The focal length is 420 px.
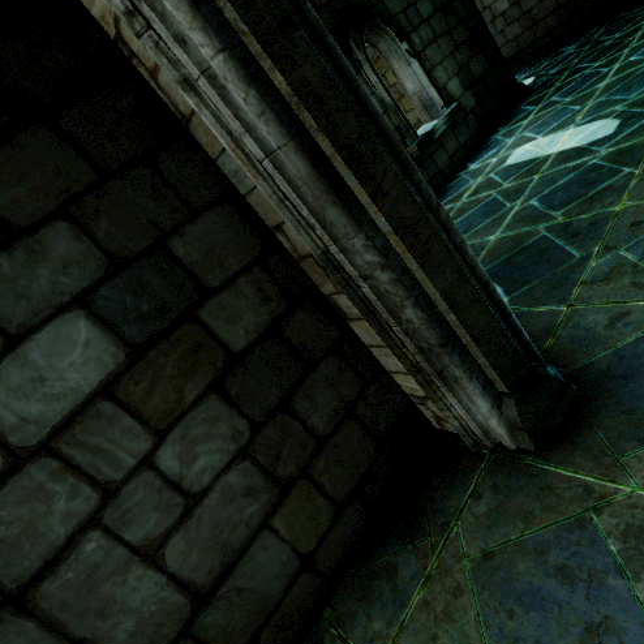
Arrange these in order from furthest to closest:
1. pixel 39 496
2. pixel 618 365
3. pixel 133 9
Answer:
1. pixel 618 365
2. pixel 39 496
3. pixel 133 9

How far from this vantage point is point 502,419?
2335 millimetres

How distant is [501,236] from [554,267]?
3.69 feet

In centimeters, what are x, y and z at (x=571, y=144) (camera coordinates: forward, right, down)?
(501, 314, -224)

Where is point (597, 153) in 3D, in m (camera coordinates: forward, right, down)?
(4.39, 3.03, -1.86)

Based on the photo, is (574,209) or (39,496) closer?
(39,496)

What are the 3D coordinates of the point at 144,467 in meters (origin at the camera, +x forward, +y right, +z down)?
(2.02, -0.83, 0.67)

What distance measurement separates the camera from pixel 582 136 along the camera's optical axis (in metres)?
4.99

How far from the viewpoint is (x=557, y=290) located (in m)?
3.16

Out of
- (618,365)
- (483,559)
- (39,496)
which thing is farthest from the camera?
(618,365)

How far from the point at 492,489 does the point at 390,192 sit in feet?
5.53

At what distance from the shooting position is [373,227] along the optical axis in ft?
6.45

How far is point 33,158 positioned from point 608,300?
336 cm

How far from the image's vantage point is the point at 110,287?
195 cm

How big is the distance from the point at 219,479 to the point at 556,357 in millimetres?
2173

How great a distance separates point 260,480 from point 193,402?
57cm

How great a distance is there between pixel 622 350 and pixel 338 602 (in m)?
2.18

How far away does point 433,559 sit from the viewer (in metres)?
2.24

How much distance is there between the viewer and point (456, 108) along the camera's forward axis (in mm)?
7171

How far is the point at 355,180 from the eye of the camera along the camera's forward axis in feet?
6.10

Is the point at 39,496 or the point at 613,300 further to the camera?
the point at 613,300

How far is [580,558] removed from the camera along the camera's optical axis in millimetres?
1803

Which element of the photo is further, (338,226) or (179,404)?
(179,404)
